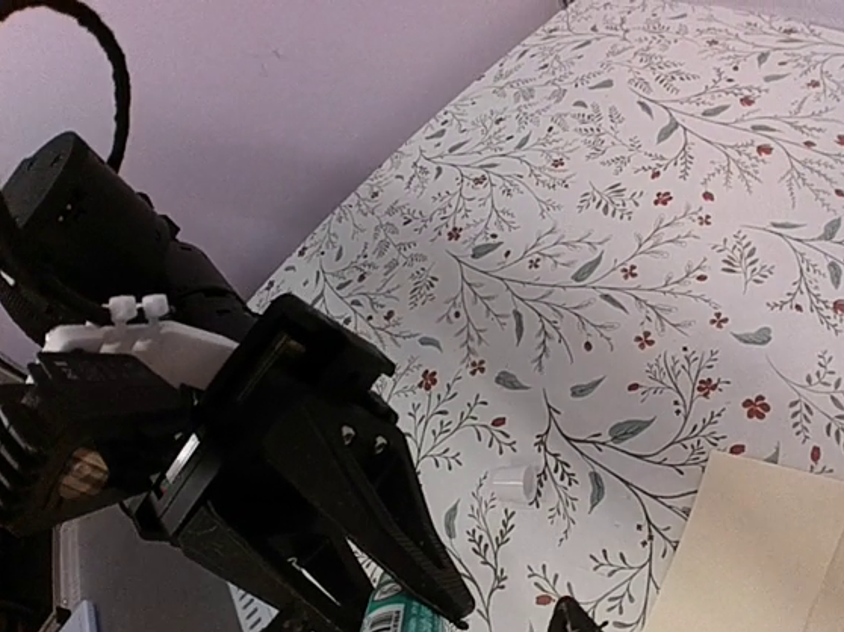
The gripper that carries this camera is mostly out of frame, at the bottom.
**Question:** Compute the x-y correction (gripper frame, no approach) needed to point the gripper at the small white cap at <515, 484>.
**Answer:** 63 mm right, 133 mm down

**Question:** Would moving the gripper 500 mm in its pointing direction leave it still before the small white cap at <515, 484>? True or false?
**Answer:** False

